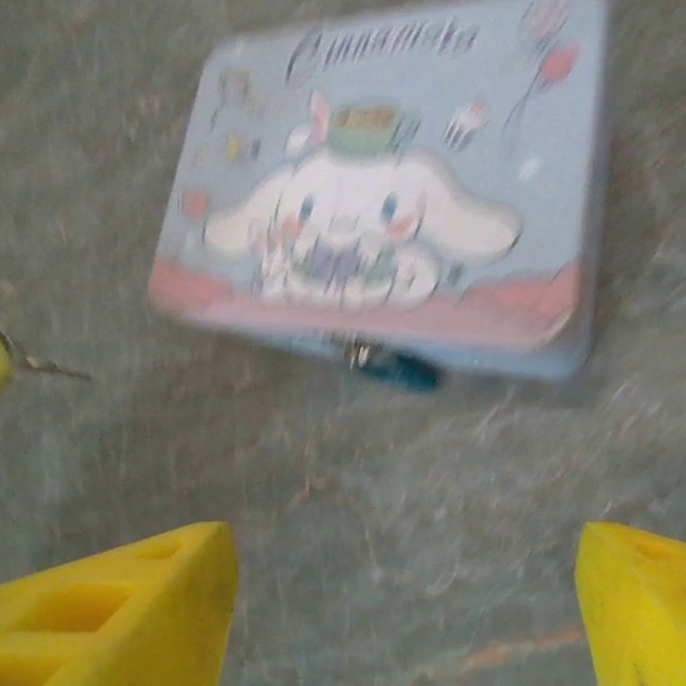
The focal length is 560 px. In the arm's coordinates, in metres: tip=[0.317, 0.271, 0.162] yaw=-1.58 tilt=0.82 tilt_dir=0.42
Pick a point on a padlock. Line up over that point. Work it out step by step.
Padlock: at (402, 370)
Spot straight below the gripper: (555, 515)
Offset right in the picture ~ -0.058 m
Offset up in the picture ~ 0.060 m
Picture right, in the arm's axes = (cos(yaw), sin(yaw)) = (cos(-1.58), sin(-1.58)) = (-0.009, -1.000)
Picture up, in the arm's axes = (-sin(yaw), cos(yaw)) = (1.000, -0.009)
Move = offset right * picture right + offset up * picture up = -0.058 * (-0.009, -1.000) + 0.060 * (1.000, -0.009) = (0.061, 0.057) m
New position = tip + move = (0.317, 0.271) + (0.061, 0.057) = (0.378, 0.328) m
Distance to move = sqrt(0.061**2 + 0.057**2) = 0.083 m
Already lined up (within 0.02 m)? 0.083 >= 0.02, so no
